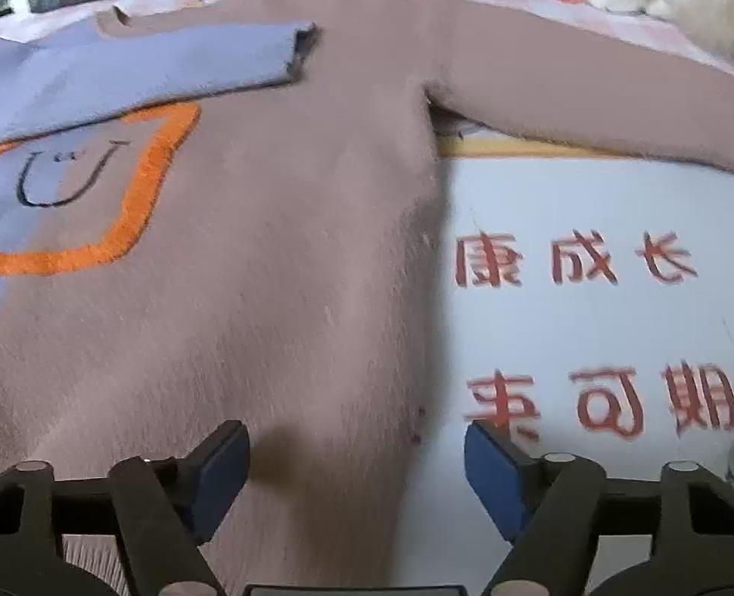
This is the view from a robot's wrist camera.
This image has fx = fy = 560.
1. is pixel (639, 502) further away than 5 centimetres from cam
Yes.
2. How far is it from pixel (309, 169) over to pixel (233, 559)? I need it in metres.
A string stretched from pixel (309, 169) to pixel (233, 559) would measure 0.168 metres.
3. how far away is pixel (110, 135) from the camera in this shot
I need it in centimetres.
The range from the camera to pixel (110, 135) is 27.7 centimetres.
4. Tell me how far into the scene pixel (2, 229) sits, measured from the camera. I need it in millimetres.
The range from the camera to pixel (2, 229) is 240 millimetres.
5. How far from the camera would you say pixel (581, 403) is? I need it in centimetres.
In camera coordinates, pixel (581, 403) has a depth of 17.0 centimetres.
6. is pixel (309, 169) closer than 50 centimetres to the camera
Yes.
